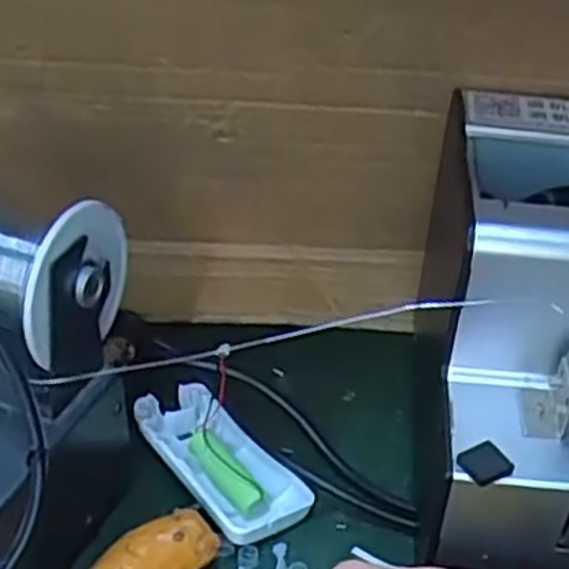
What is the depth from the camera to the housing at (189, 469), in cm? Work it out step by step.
Edge pixels: (146, 394), (283, 531)
Real size across the view ≈ 8.9 cm
Size in the image = sqrt((283 - 146)^2 + (531 - 394)^2) = 194 px
Focal length ≈ 860 px
Depth = focal length * real size / size in the image = 860 * 8.9 / 194 = 39.5 cm
